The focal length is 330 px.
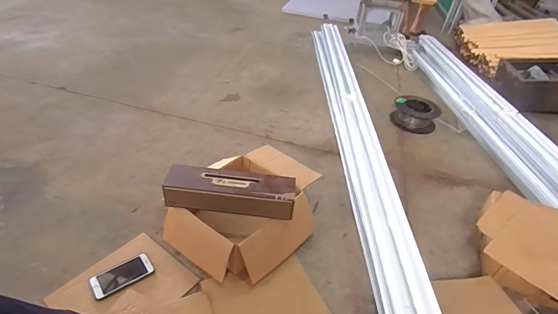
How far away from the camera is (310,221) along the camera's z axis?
41.81 inches

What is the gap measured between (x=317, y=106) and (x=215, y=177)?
1.001 meters

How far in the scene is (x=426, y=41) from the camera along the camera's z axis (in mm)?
2576

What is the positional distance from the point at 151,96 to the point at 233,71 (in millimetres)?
560

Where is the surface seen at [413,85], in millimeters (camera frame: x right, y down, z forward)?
(908, -483, 2220)

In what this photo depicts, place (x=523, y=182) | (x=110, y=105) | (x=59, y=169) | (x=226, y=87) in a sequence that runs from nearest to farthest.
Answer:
(x=59, y=169) < (x=523, y=182) < (x=110, y=105) < (x=226, y=87)

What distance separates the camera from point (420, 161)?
152.3 centimetres

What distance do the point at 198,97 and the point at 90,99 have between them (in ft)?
1.781

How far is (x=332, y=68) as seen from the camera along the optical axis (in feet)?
6.193

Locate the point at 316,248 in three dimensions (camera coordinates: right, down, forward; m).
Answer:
(0.122, 0.295, 1.065)

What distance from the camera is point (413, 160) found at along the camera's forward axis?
151.7cm

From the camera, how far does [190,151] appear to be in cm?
140.2

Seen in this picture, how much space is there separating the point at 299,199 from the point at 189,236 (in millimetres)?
356

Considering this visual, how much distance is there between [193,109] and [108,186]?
1.984 feet

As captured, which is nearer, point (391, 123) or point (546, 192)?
point (546, 192)

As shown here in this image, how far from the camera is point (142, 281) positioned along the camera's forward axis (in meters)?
0.926

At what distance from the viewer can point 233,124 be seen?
1.604m

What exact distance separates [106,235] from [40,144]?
2.164 feet

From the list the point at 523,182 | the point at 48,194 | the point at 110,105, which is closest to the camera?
the point at 48,194

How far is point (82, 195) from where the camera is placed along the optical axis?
3.790 feet

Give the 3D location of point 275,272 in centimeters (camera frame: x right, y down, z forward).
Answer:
(-0.9, 33.9, 96.6)

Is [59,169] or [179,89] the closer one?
[59,169]

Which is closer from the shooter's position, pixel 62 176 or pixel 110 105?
pixel 62 176
